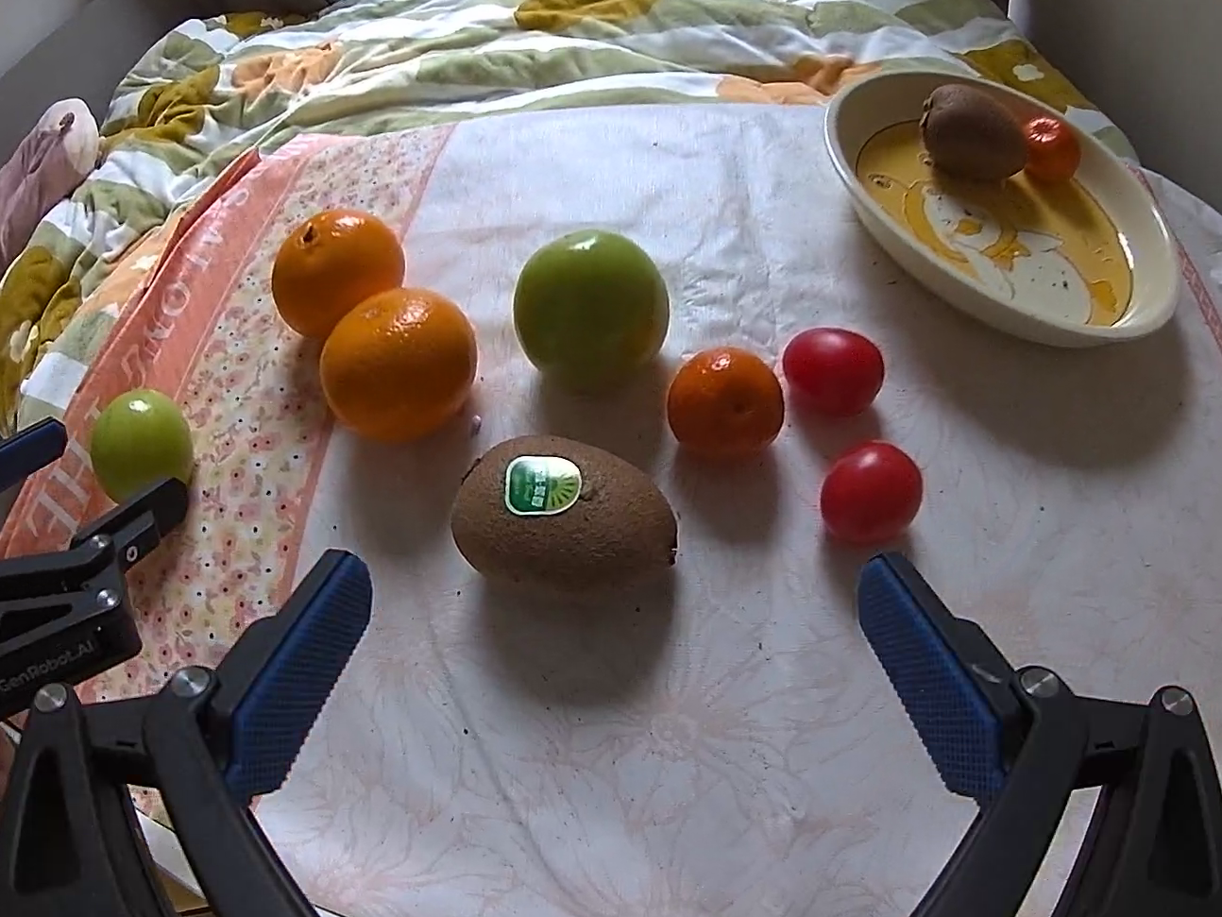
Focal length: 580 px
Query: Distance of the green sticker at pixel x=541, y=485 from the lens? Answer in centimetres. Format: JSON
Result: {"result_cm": 15.3}
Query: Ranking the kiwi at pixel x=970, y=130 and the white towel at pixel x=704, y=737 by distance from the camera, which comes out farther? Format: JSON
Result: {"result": "kiwi"}
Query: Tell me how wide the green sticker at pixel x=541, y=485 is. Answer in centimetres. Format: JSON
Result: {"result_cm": 2.1}
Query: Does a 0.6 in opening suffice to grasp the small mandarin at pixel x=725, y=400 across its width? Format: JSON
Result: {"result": false}
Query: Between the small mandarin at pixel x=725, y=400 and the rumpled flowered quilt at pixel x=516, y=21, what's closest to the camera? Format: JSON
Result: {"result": "small mandarin"}
